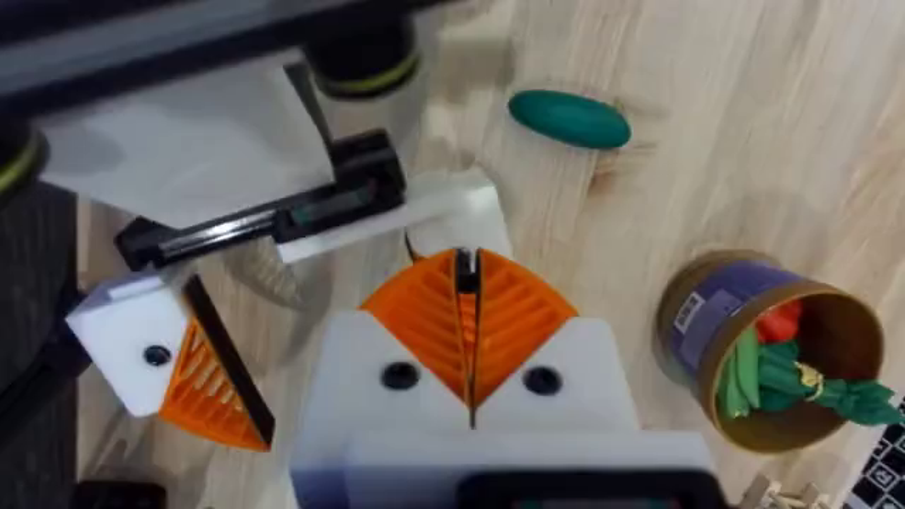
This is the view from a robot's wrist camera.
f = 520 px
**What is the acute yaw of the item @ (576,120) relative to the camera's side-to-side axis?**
17°.

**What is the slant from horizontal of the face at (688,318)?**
84°.

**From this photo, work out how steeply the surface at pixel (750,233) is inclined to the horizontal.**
0°.

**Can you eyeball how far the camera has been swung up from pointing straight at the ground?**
22°.

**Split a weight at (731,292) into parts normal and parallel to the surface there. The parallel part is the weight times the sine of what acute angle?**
86°.

